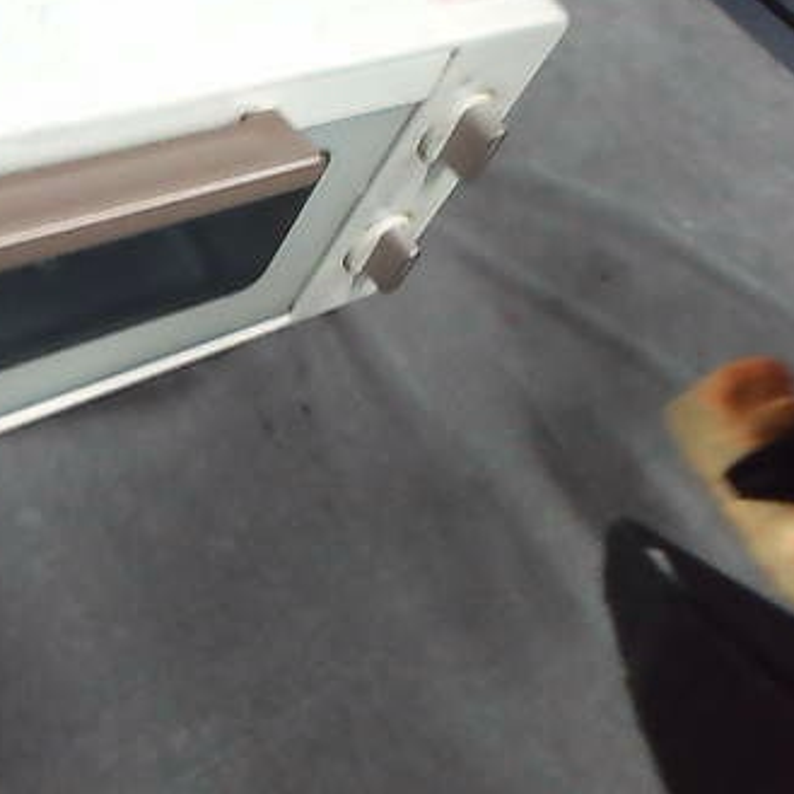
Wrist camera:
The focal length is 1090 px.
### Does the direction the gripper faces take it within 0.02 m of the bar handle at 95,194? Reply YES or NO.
NO

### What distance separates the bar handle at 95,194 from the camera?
0.293 m

